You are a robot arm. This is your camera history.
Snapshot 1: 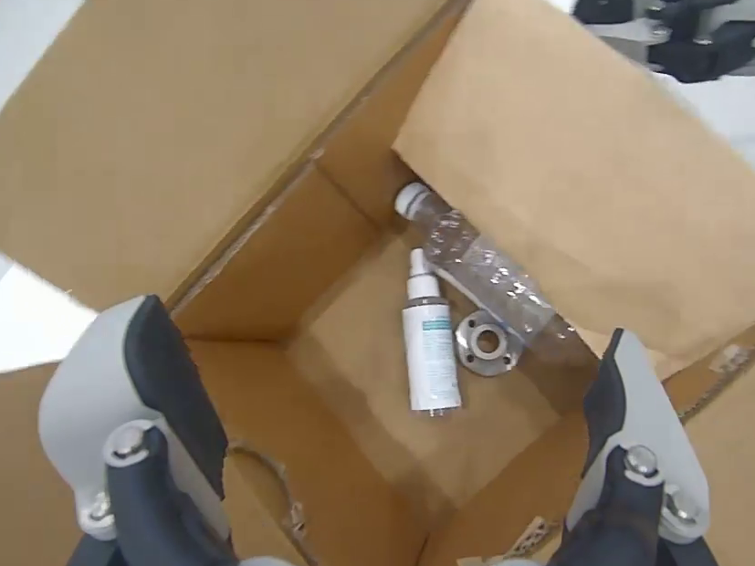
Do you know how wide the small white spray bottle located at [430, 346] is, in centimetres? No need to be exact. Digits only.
4
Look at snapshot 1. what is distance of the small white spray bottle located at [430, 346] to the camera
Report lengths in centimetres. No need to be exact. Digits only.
35
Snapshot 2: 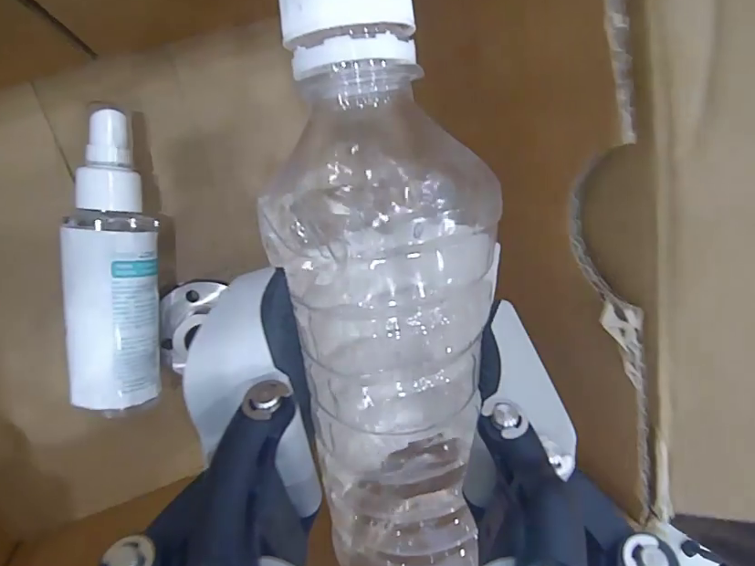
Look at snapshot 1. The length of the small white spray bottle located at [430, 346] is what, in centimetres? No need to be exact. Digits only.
14
